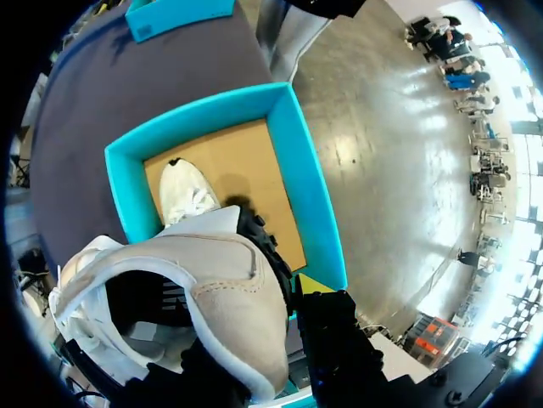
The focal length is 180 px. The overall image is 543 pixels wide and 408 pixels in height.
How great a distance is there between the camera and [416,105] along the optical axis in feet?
5.565

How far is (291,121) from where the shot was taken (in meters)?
0.259

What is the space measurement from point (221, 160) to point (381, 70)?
7.681 feet

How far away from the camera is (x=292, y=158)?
0.305 m

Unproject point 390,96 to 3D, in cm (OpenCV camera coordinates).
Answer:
(125.5, -131.5, 150.6)

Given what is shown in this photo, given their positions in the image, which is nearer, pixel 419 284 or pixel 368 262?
pixel 368 262

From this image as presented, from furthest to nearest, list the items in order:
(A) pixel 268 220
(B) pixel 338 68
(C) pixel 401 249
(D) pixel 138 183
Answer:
1. (C) pixel 401 249
2. (B) pixel 338 68
3. (A) pixel 268 220
4. (D) pixel 138 183

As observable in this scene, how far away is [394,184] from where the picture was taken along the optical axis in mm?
1595

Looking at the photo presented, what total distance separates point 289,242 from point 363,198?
128.1cm

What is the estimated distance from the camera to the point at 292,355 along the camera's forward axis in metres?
1.011

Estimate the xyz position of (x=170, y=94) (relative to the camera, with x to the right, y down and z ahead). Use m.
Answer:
(-0.254, -0.255, 0.279)

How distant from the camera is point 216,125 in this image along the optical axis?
0.292 m

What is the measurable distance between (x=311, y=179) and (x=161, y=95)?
0.383 metres

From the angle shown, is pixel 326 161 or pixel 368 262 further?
pixel 368 262

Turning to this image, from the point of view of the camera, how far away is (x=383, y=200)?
156.0 cm

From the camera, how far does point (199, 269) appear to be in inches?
2.62

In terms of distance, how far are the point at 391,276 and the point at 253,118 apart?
2.234 metres

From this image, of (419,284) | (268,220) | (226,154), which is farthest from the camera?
(419,284)

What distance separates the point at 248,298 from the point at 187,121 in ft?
0.878

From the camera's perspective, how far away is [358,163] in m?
1.407

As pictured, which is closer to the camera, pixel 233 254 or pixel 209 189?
pixel 233 254

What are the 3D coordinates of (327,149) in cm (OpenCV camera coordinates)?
(34.2, -46.0, 129.5)

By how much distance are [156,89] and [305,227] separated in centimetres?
47.0
